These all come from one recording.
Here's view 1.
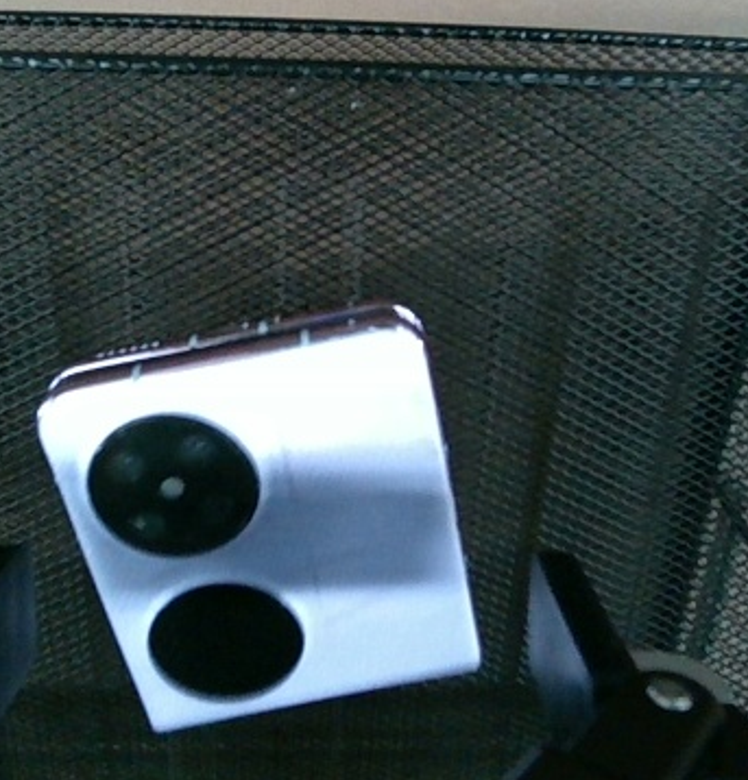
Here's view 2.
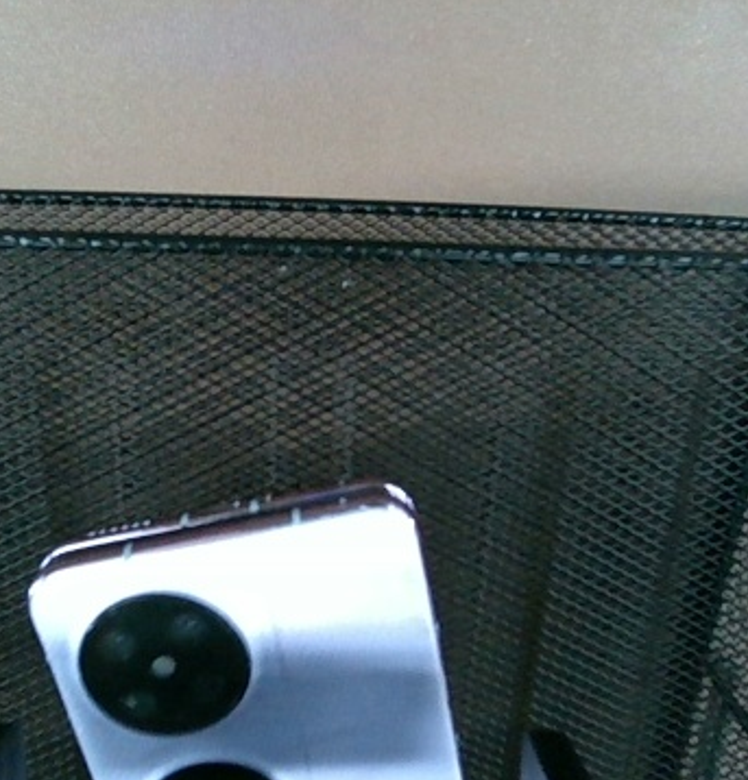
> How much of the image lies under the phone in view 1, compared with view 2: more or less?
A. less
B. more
B. more
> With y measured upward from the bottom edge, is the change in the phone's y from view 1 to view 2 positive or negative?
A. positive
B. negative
B. negative
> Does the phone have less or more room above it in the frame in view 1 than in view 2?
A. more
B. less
B. less
